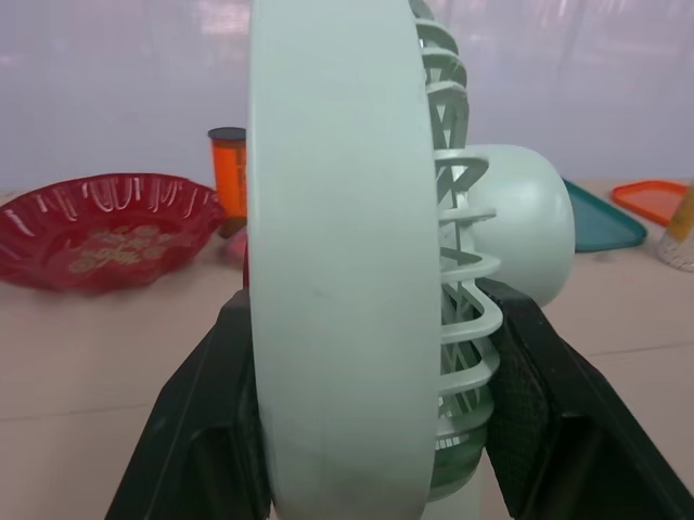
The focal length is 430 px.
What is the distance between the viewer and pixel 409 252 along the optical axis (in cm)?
5.8

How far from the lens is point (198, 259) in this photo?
0.450 metres

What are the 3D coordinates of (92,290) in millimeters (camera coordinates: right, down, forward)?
(-235, 29, 392)

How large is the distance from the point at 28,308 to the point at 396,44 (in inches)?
16.59

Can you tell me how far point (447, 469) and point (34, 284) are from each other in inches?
16.03

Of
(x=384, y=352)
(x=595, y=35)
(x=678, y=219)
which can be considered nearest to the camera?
(x=384, y=352)

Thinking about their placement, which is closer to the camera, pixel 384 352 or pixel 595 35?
pixel 384 352

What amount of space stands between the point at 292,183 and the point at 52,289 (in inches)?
16.69

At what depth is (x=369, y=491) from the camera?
0.061 m

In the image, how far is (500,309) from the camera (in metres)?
0.073

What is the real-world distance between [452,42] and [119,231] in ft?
1.585

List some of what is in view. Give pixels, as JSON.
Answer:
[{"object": "grille", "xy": [453, 267]}]

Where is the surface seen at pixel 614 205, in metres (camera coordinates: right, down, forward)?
(0.401, -0.081, 0.630)

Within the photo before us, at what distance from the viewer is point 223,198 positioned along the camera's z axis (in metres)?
0.468

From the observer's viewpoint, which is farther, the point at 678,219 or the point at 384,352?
the point at 678,219

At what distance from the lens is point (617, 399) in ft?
0.202

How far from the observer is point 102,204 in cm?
49.8

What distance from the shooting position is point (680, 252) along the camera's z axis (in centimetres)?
47.9
